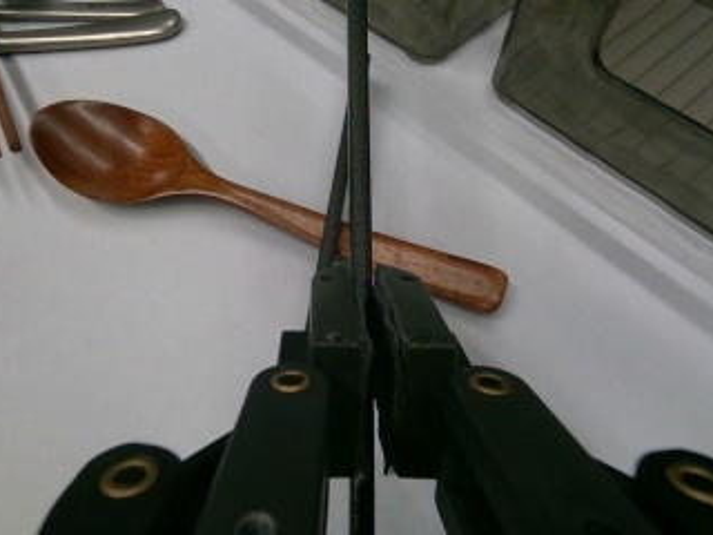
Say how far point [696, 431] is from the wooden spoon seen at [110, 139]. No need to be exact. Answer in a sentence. I get 0.21 m.
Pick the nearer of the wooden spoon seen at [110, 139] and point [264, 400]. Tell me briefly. Looks like point [264, 400].
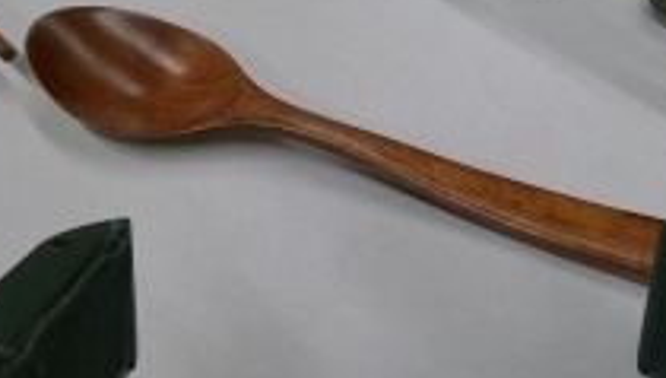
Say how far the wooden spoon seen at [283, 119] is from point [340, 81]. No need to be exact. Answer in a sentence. I get 0.03 m.
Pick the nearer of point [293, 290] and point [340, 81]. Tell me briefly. Looks like point [293, 290].
